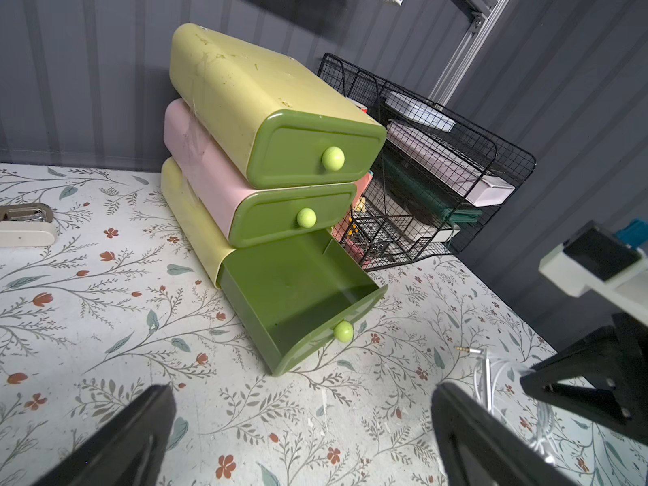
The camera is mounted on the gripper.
Say the depth of point (25, 183). A rough figure will do. -> ~325 mm.
How far from point (25, 183) is point (77, 55)? A rough figure will do. -> ~176 mm.
how far past point (77, 55) is point (144, 174), depth-wise
A rough figure will do. -> ~102 mm.
For the log: distance between point (510, 259) and point (344, 158)? A rough figure will do. -> ~602 mm.
How much distance separates the camera from point (510, 259)? A rough figure will do. -> ~703 mm.
Estimate the distance that separates point (256, 439) and point (144, 174). A rough figure will do. -> ~418 mm.
Need depth of point (256, 439) from the camera. A rough figure will do. -> ~248 mm.
Tell me the distance between the camera and point (344, 158). A rough figure will do. -> ~293 mm.
